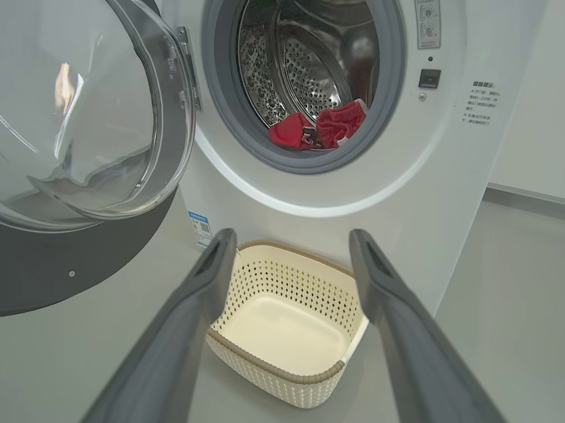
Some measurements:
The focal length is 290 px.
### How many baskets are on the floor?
One basket.

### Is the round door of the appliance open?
Yes, the round door is swung open to the left.

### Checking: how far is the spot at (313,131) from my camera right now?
50.2 centimetres from the camera.

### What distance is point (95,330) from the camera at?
I'd estimate 56.1 centimetres.

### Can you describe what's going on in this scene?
A white front-loading laundry machine stands with its round door open, and some red fabric lies inside its metal drum. A cream-colored basket with a tan rim sits empty on the gray floor in front of it. Two gray gripper fingers reach into view from the bottom.

